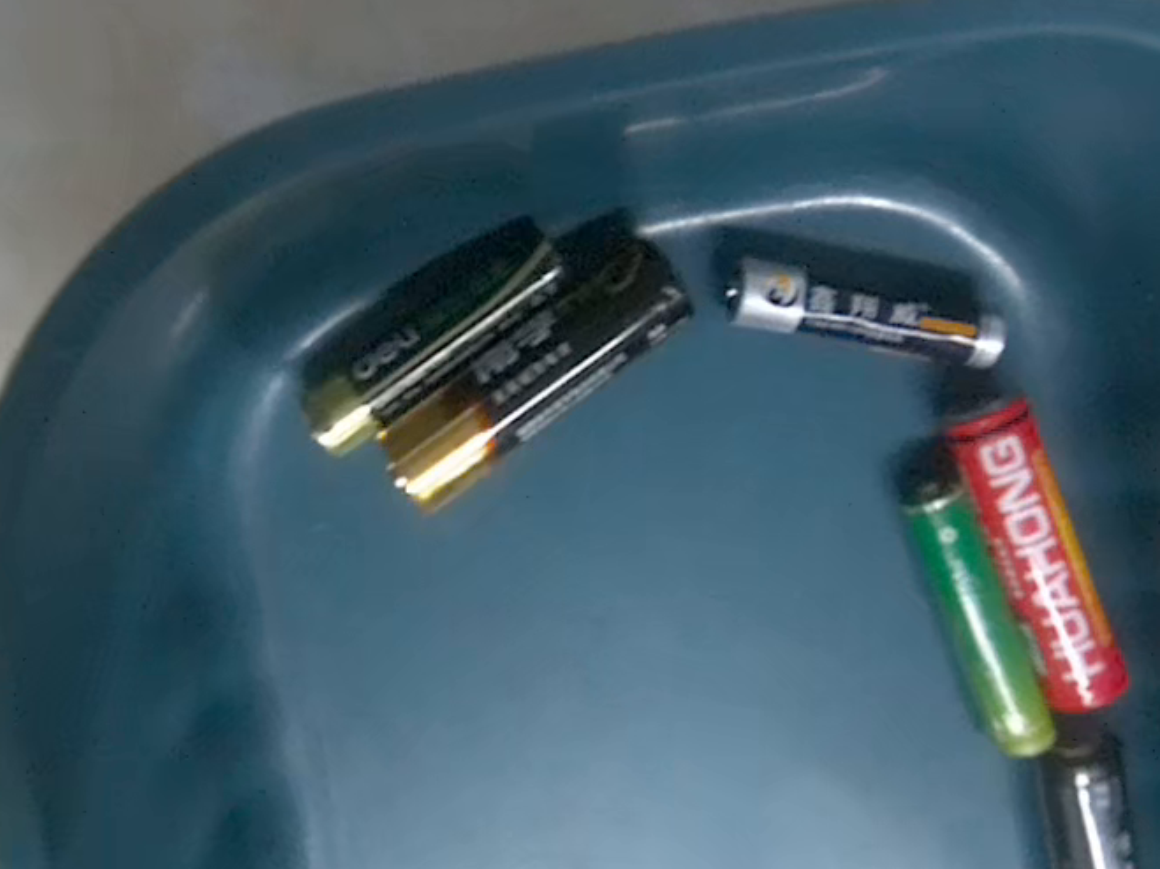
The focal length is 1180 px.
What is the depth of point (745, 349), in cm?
18.7
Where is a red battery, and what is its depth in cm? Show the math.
Location: (991, 444)
Edges: (983, 412), (1100, 709)
Size in pixels = √((1100 − 983)² + (709 − 412)²) = 319 px
True size ≈ 4.9 cm
Depth = focal length × true size ÷ size in pixels = 1180 × 4.9 ÷ 319 = 18.1 cm
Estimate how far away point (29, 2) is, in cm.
17.4
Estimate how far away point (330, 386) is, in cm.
17.3
